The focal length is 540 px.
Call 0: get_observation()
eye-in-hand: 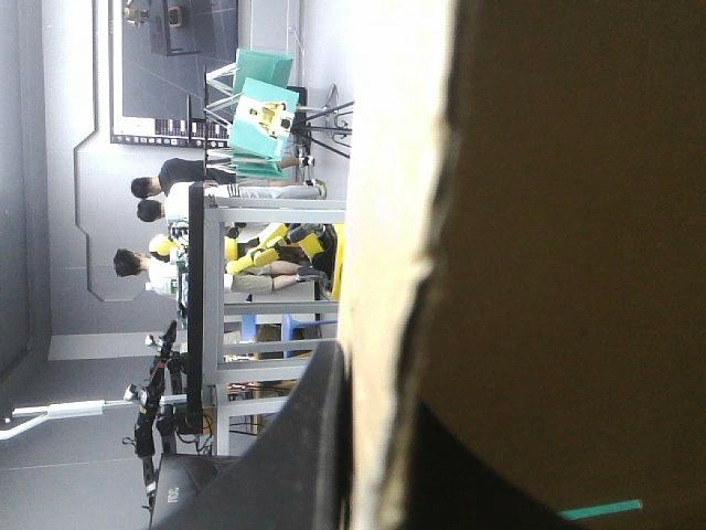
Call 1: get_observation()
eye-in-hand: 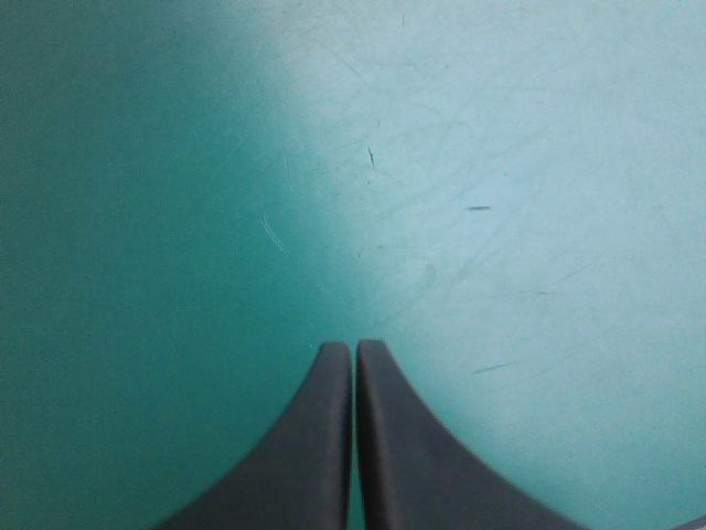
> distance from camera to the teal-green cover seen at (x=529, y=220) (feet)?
0.7
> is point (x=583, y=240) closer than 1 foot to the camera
yes
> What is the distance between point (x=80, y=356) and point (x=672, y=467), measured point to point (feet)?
0.7
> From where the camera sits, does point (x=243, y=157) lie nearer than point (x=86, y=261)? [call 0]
yes
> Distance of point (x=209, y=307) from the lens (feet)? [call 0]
6.2
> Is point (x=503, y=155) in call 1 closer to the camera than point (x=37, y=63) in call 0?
yes
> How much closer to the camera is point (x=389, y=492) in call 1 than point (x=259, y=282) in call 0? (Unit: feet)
14.6
